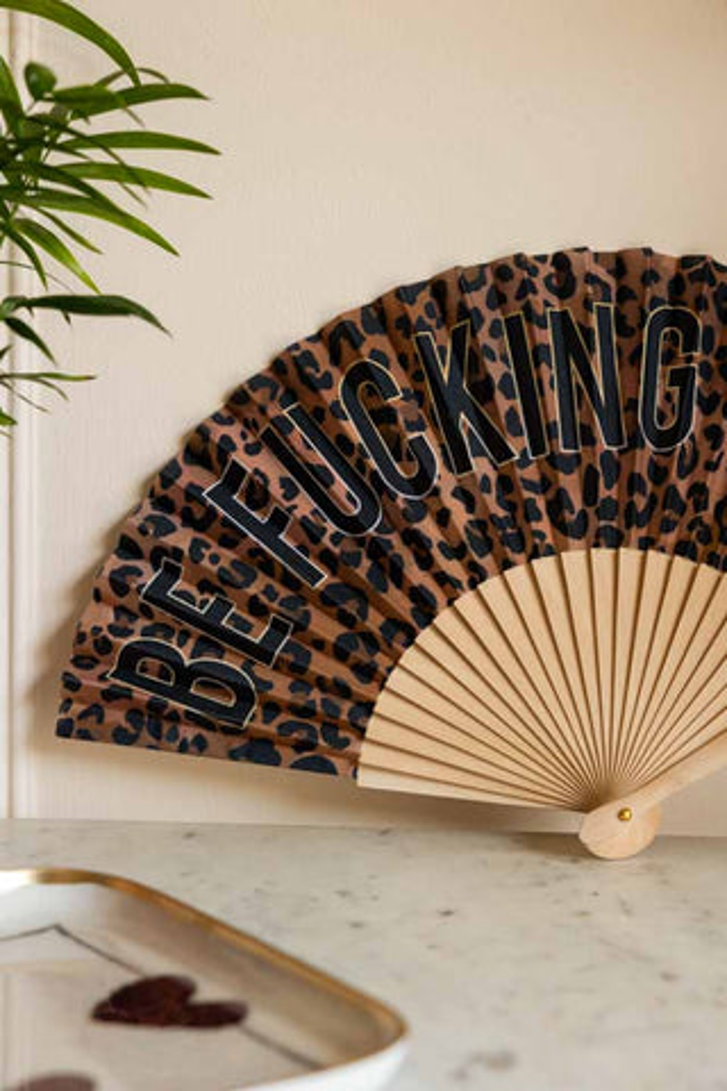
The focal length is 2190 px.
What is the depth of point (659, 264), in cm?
99.9
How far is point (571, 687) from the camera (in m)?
0.964
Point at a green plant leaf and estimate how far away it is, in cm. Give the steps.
Position in the image: (139, 142)
Edges: (62, 142), (219, 153)
Apparent size = √((219 - 62)² + (153 - 142)²) = 157 px
Real size ≈ 5.4 cm
Depth = focal length × real size / apparent size = 2190 × 5.4 / 157 = 75.3 cm
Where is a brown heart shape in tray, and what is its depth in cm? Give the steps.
Position in the image: (166, 1005)
Edges: (98, 1003), (246, 1010)
Apparent size = √((246 - 98)² + (1010 - 1003)²) = 148 px
Real size ≈ 4.7 cm
Depth = focal length × real size / apparent size = 2190 × 4.7 / 148 = 69.5 cm
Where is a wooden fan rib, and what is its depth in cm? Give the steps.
Position in the image: (625, 642)
Edges: (616, 780), (632, 548)
Apparent size = √((632 - 616)² + (780 - 548)²) = 233 px
Real size ≈ 10.3 cm
Depth = focal length × real size / apparent size = 2190 × 10.3 / 233 = 96.8 cm
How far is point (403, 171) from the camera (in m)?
1.007
